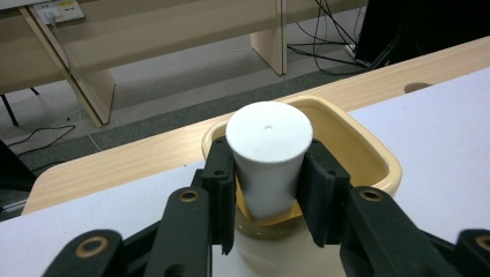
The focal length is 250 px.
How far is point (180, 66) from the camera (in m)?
2.038
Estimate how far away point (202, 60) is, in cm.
207.0
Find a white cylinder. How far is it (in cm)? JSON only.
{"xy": [269, 129], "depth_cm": 8.5}
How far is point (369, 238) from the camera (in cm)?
5.6
